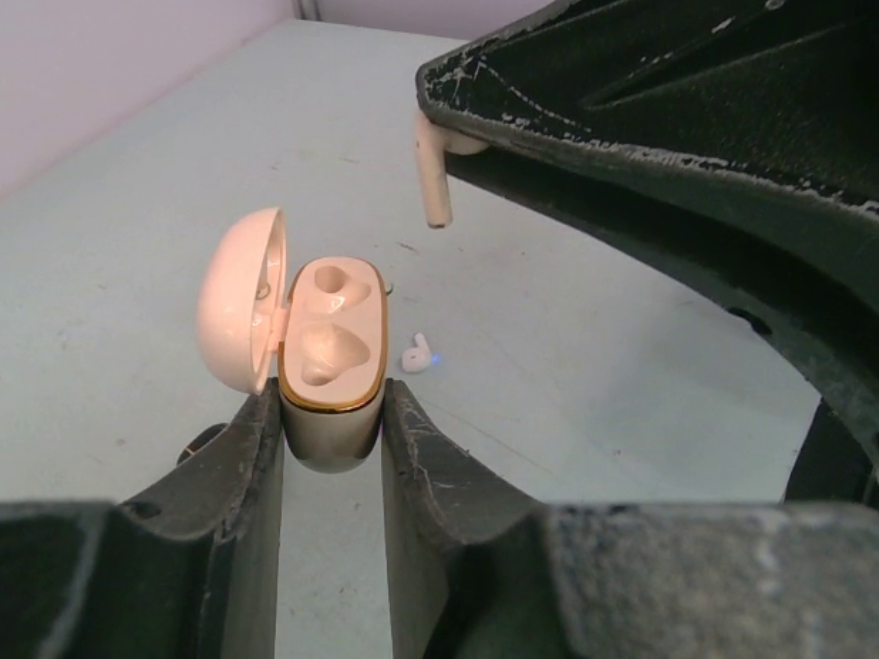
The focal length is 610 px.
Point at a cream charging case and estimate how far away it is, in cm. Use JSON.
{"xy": [317, 330], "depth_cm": 13.3}
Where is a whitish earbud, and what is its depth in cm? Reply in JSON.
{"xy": [418, 356], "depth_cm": 37.8}
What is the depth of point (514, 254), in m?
0.43
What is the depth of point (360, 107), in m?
0.62
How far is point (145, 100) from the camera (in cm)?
73.4
